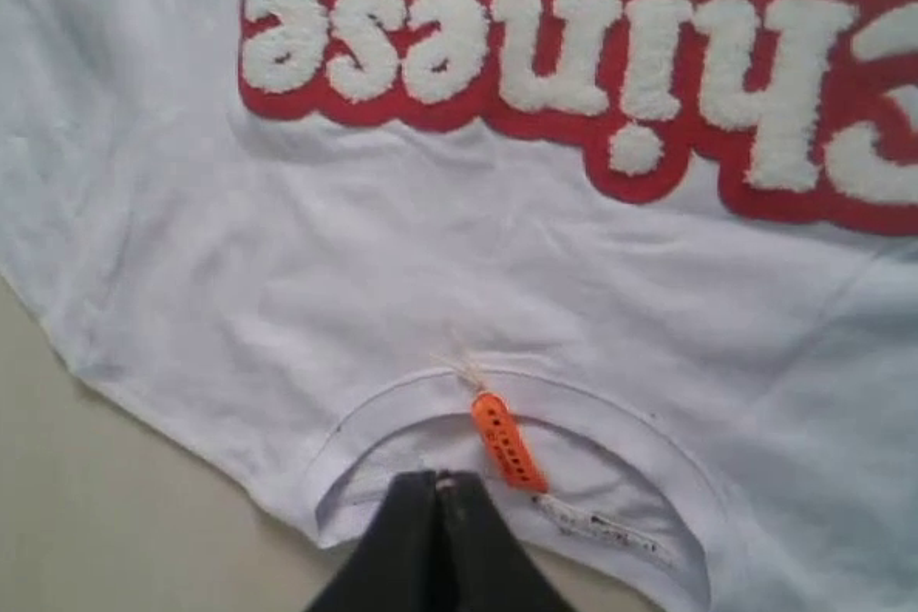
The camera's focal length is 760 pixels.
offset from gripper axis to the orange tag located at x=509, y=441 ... right by 1.2 inches, down by 3.3 inches
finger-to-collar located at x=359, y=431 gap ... 9.4 inches
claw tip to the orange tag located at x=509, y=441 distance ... 7.8 inches
